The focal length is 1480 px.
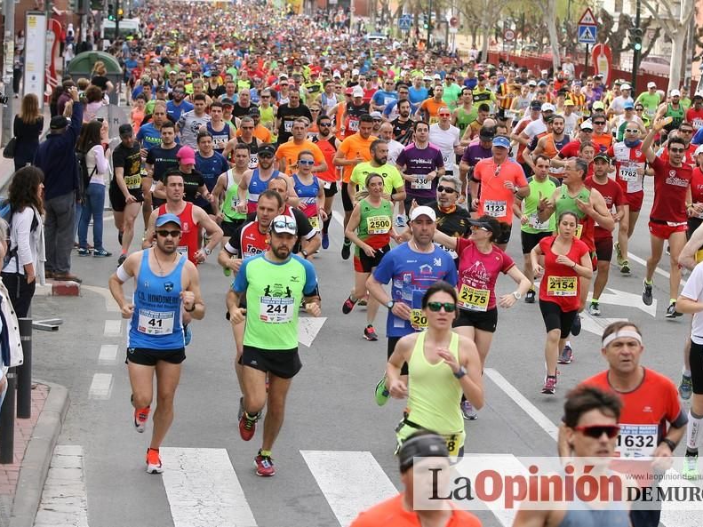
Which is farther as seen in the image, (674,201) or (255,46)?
(255,46)

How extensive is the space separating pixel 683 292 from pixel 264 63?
46558 millimetres

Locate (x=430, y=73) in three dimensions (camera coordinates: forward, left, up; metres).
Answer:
(45.70, -2.45, 5.89)

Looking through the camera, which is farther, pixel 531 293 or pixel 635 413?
pixel 531 293

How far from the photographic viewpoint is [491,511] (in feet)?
31.8

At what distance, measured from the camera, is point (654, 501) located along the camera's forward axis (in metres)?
7.74

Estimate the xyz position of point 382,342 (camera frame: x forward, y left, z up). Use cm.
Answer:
(1481, -31, -79)

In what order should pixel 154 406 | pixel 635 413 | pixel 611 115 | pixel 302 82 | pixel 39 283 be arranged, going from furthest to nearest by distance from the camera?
pixel 302 82 > pixel 611 115 > pixel 39 283 > pixel 154 406 > pixel 635 413

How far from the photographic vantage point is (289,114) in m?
24.4

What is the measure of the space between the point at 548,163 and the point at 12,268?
7185mm

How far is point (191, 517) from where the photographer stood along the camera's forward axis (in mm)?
9288

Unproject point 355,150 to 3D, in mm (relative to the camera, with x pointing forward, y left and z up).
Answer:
(19688, -47, 1506)

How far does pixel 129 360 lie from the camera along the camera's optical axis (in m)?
10.1

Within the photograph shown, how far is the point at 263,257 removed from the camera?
34.1ft

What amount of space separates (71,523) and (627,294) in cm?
1018

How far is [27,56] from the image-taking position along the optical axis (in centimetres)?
3020

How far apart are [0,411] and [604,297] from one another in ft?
31.1

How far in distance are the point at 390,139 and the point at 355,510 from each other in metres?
10.6

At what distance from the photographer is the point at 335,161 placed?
63.7 feet

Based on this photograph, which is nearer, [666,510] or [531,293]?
[666,510]

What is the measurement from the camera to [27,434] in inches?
419

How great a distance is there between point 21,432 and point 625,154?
10512 millimetres

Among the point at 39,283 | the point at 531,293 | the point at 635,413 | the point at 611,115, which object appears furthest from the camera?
the point at 611,115
